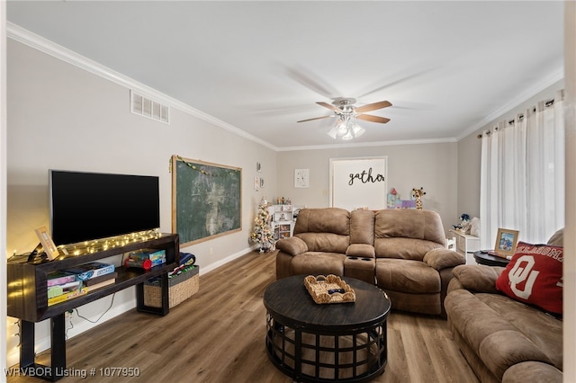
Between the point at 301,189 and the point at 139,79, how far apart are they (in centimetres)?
457

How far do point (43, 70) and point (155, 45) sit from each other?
93 cm

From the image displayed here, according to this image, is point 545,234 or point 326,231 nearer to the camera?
point 545,234

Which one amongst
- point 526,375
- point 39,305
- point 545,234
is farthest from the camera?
point 545,234

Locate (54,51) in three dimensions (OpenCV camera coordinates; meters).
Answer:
(-1.94, -1.16, 2.14)

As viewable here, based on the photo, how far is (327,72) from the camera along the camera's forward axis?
2570mm

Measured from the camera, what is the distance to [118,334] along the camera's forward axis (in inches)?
93.1

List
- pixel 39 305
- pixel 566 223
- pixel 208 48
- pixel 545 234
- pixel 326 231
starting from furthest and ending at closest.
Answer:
pixel 326 231 > pixel 545 234 > pixel 208 48 > pixel 39 305 > pixel 566 223

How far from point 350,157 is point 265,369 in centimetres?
519

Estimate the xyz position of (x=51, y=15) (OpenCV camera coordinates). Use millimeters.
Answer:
(-1627, -1212, 1774)

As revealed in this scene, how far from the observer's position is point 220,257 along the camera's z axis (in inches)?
176

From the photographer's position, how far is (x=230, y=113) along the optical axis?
3.94m

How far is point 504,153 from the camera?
3.35 meters

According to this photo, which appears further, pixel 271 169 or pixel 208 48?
pixel 271 169

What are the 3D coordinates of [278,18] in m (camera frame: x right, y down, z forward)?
(-0.07, -1.20, 1.78)

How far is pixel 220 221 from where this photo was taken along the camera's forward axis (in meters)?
4.44

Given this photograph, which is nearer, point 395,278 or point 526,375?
point 526,375

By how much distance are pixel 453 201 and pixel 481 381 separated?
4.69m

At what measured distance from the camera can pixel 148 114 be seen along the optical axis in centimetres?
305

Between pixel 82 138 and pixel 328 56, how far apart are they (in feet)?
7.77

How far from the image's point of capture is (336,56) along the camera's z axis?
89.4 inches

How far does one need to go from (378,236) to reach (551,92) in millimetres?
2409

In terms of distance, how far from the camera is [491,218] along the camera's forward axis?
356cm
